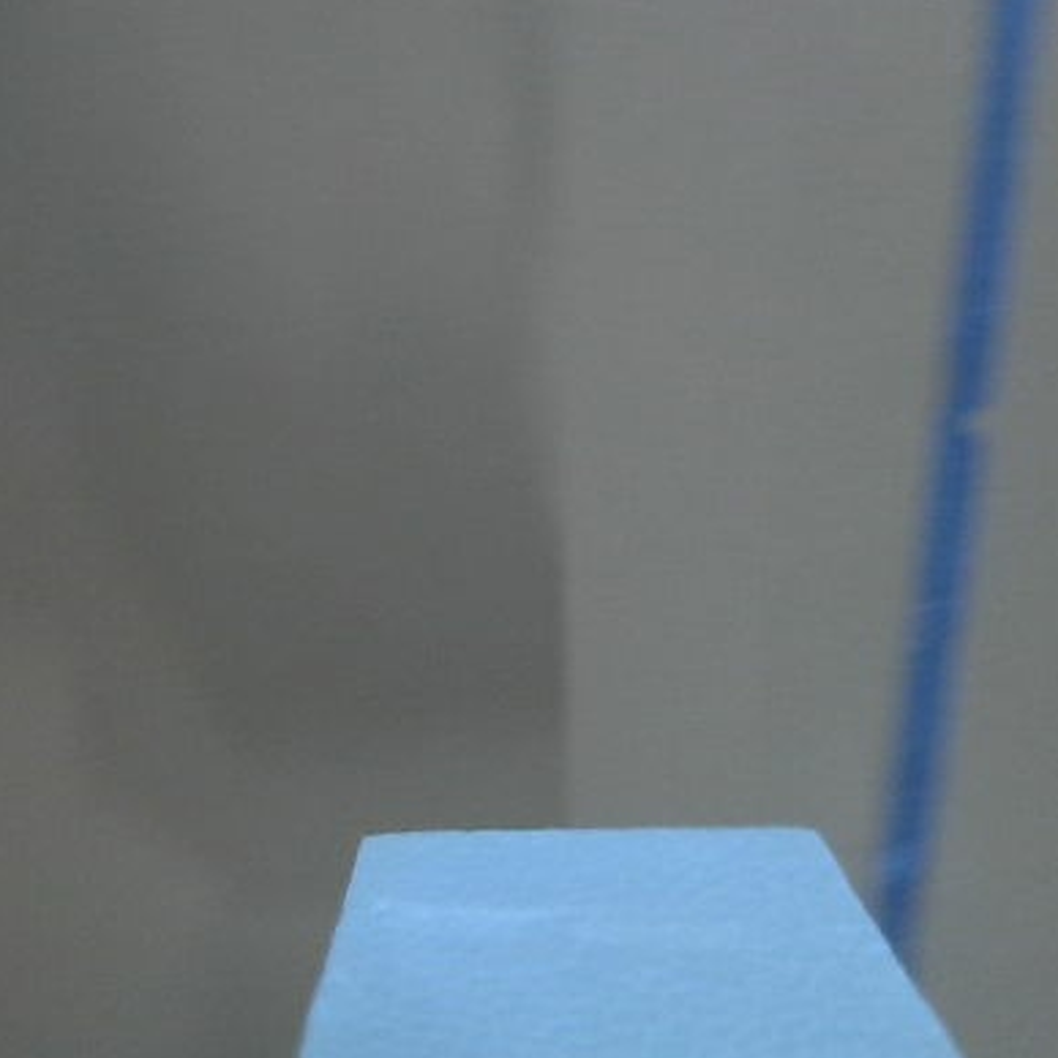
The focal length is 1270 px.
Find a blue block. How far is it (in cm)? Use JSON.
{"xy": [554, 963], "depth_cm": 12.7}
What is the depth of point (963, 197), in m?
0.229
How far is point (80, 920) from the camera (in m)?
0.234
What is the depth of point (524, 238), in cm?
22.8
